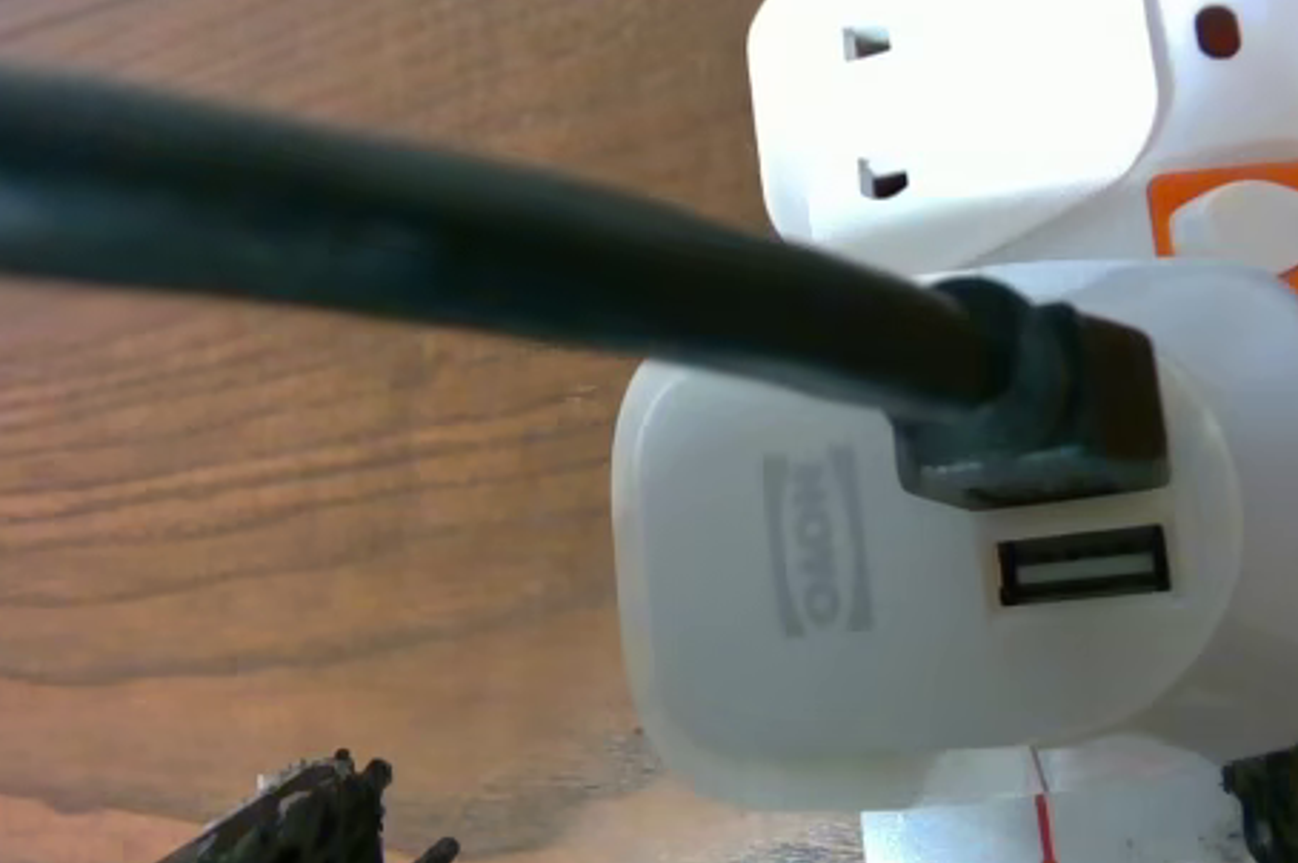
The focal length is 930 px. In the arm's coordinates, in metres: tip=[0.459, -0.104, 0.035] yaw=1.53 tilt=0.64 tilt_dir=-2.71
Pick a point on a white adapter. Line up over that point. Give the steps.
White adapter: at (884, 638)
Where the gripper would land: (775, 819)
Offset right in the image ≈ 0.015 m
Offset up in the image ≈ 0.020 m
Image right, in the arm's axes = (cos(yaw), sin(yaw)) = (cos(1.53), sin(1.53)) = (0.041, 0.999)
Image up, in the arm's axes = (-sin(yaw), cos(yaw)) = (-0.999, 0.041)
Move = offset right × image right + offset up × image up = 0.015 × (0.041, 0.999) + 0.020 × (-0.999, 0.041) = (-0.019, 0.016) m
Target = tip + move = (0.459, -0.104) + (-0.019, 0.016) = (0.440, -0.088) m
Length of the move = √((-0.019)² + 0.016²) = 0.025 m
Lined up before the move (within 0.02 m)? 0.025 ≥ 0.02, so no
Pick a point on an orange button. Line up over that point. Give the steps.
Orange button: at (1196, 181)
Where the gripper would land: (775, 819)
Offset right in the image ≈ 0.044 m
Offset up in the image ≈ 0.070 m
Image right, in the arm's axes = (cos(yaw), sin(yaw)) = (cos(1.53), sin(1.53)) = (0.041, 0.999)
Image up, in the arm's axes = (-sin(yaw), cos(yaw)) = (-0.999, 0.041)
Move = offset right × image right + offset up × image up = 0.044 × (0.041, 0.999) + 0.070 × (-0.999, 0.041) = (-0.068, 0.047) m
Target = tip + move = (0.459, -0.104) + (-0.068, 0.047) = (0.391, -0.057) m
Length of the move = √((-0.068)² + 0.047²) = 0.083 m
Lined up before the move (within 0.02 m)? 0.083 ≥ 0.02, so no
